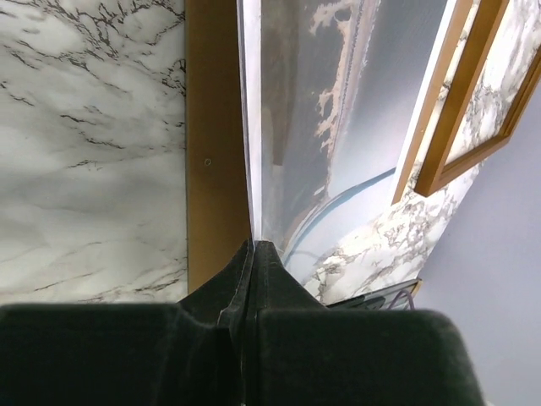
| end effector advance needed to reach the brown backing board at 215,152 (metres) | 0.066 |
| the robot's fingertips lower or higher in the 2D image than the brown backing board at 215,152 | lower |
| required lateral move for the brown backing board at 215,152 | left |
